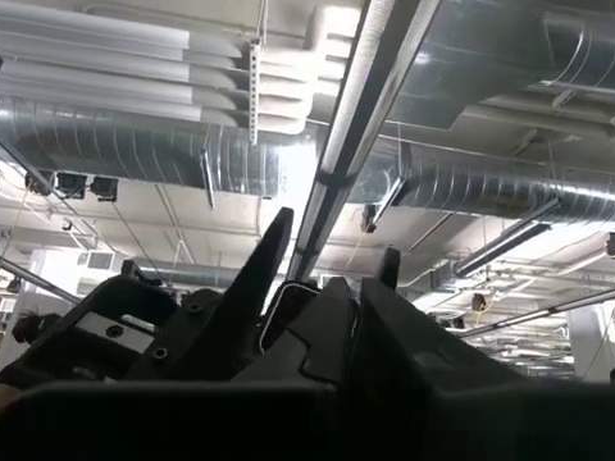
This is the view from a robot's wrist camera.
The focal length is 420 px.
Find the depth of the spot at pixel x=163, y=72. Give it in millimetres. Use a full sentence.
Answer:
The spot at pixel x=163, y=72 has a depth from the camera of 1941 mm.
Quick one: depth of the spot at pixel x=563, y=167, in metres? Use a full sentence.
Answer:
From where the picture was taken, the spot at pixel x=563, y=167 is about 2.431 m away.
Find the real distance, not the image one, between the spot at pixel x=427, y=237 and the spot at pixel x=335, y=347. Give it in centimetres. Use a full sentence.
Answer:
Taking depth into account, the spot at pixel x=427, y=237 and the spot at pixel x=335, y=347 are 375.0 cm apart.
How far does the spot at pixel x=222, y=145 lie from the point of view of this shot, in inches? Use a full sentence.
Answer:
In camera coordinates, the spot at pixel x=222, y=145 has a depth of 88.1 in.
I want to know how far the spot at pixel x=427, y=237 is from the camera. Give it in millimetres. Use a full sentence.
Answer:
In this image, the depth of the spot at pixel x=427, y=237 is roughly 3663 mm.
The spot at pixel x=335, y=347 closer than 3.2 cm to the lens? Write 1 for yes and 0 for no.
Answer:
0
